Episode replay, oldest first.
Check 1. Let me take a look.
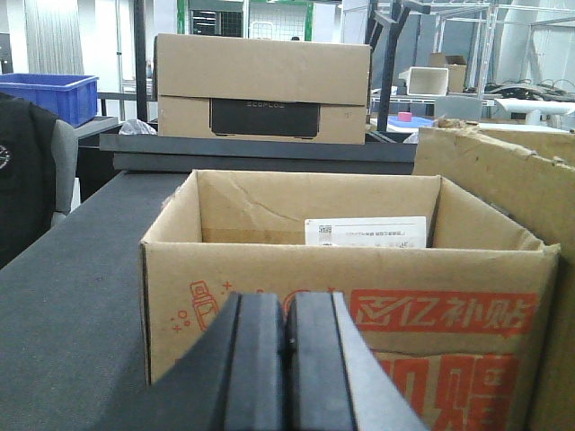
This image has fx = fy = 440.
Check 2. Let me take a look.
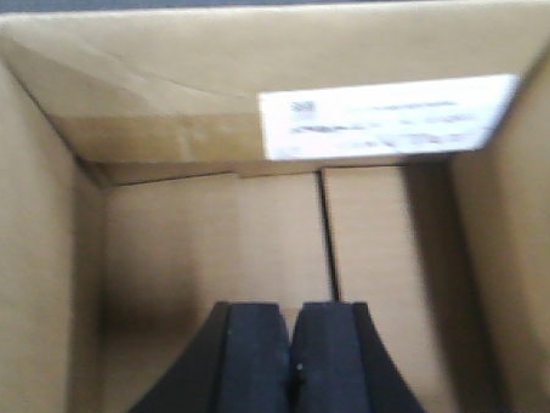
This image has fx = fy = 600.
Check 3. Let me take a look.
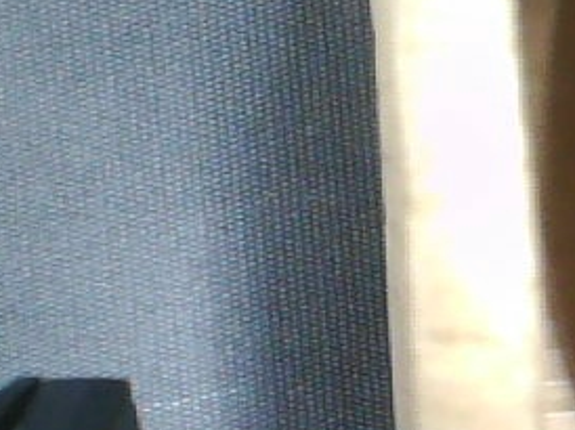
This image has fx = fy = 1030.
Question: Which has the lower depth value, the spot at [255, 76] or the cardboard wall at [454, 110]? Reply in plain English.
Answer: Should be the cardboard wall at [454, 110].

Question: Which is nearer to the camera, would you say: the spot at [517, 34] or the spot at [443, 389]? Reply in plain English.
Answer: Looks like the spot at [443, 389].

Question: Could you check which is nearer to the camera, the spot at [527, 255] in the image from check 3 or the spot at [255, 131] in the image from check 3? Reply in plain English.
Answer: The spot at [527, 255] in the image from check 3.

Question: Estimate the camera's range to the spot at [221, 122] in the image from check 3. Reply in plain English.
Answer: The spot at [221, 122] in the image from check 3 sits about 10.1in away.

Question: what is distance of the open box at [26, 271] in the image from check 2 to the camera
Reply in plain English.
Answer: Somewhere near 8.5in.

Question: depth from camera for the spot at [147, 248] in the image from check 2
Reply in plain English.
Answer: I'd say 12.7in.

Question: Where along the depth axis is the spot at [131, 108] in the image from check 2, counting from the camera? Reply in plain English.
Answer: About 9.4in from the camera.

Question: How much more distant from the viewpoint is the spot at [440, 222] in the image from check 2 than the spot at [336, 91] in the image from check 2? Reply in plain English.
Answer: Close to 3.9in.

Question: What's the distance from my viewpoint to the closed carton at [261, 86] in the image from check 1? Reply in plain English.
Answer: Close to 38.7in.

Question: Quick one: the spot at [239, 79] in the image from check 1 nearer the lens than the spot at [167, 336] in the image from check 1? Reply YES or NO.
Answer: NO

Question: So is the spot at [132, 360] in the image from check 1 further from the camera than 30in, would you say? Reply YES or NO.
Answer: NO

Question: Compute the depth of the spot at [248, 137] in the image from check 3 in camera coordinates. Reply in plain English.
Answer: About 10.1in from the camera.

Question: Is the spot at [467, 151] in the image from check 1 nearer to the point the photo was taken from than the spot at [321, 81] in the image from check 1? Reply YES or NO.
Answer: YES

